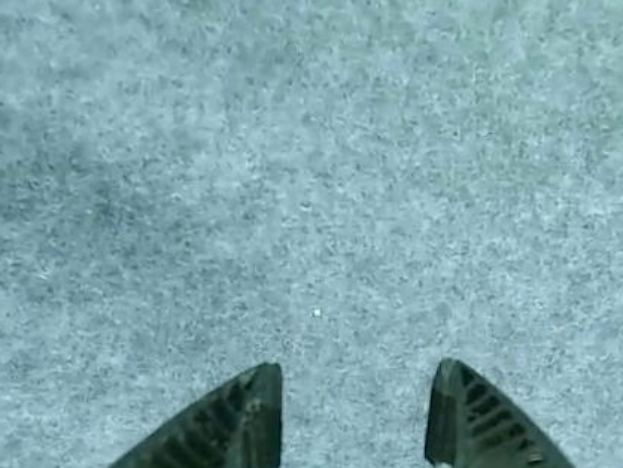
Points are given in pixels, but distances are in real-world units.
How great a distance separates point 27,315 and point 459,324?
5.63 inches

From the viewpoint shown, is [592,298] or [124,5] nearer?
[124,5]

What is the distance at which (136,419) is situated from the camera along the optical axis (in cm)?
21.3

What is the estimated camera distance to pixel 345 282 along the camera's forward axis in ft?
0.751

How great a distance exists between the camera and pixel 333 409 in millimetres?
228

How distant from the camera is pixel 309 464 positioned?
0.741 ft

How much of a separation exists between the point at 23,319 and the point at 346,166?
0.113 meters

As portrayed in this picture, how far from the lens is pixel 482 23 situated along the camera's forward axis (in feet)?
0.792

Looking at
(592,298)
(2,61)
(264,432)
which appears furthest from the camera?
(592,298)

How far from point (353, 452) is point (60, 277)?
0.112m

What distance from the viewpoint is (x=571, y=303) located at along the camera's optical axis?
0.251 metres

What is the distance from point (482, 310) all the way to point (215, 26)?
134mm

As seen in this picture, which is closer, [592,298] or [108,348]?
[108,348]

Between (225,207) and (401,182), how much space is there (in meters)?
0.062

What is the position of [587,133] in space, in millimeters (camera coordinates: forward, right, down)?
(252, 104, -38)

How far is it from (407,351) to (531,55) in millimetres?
117

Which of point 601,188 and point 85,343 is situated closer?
point 85,343

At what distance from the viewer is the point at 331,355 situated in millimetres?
228

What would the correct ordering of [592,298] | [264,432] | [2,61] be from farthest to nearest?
[592,298] → [2,61] → [264,432]

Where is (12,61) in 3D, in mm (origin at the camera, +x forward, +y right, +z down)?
(204, -88, -51)

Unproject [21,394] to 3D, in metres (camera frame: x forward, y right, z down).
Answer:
(0.204, -0.087, 0.048)

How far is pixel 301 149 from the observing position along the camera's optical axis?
0.225 meters

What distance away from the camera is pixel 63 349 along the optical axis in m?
0.207
